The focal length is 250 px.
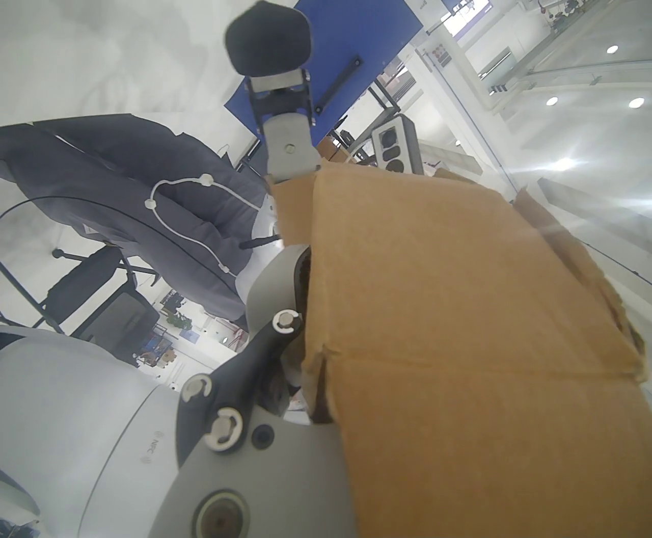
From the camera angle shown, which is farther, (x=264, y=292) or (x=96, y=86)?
(x=96, y=86)

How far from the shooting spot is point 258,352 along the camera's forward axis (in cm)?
7.8

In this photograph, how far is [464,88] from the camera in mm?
4471

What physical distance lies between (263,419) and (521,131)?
686.2 cm

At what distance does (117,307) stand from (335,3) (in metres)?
1.804

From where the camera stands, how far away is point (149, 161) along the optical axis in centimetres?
67.7

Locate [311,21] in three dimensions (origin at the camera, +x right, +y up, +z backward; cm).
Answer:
(-0.9, 45.7, -42.4)

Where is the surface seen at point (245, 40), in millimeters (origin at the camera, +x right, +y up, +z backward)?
(-47, 152, -153)

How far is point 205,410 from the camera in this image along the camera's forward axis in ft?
0.212

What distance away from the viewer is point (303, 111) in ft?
0.691

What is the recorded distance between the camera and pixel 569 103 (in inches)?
144.69

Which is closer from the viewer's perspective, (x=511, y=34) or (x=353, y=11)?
(x=353, y=11)

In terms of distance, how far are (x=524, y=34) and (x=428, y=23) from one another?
220.9 centimetres

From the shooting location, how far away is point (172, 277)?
0.744 meters

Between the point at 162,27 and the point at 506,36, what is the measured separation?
7225 mm

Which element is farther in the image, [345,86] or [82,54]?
[345,86]

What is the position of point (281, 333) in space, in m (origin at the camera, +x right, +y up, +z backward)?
(-0.012, -0.022, -0.083)

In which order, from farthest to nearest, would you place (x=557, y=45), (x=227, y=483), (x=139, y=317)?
1. (x=557, y=45)
2. (x=139, y=317)
3. (x=227, y=483)

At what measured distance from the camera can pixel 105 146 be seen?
25.31 inches

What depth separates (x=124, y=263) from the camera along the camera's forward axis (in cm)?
134.6

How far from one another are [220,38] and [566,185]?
5.711 metres

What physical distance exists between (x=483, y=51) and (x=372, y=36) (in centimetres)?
660.4

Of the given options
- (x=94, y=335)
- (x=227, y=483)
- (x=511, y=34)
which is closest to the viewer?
(x=227, y=483)
